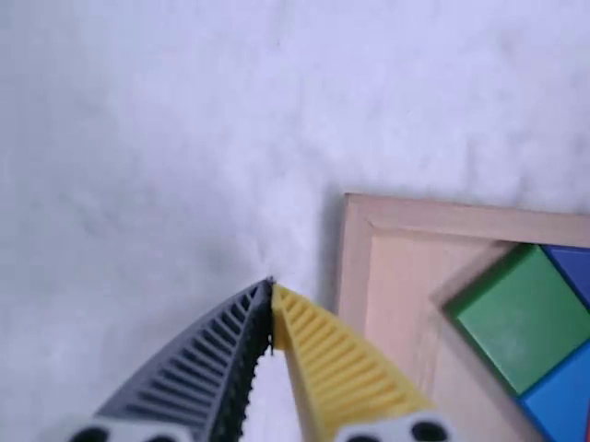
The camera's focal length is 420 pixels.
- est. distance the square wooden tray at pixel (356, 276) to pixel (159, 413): 6.3 centimetres.
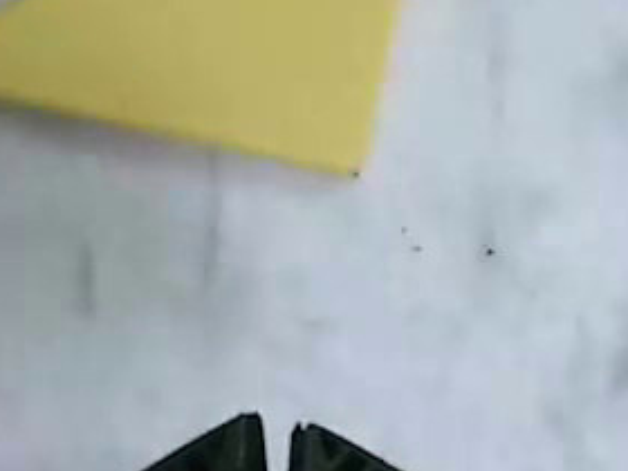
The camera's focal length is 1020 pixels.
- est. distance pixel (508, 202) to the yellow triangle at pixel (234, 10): 5.2 centimetres.
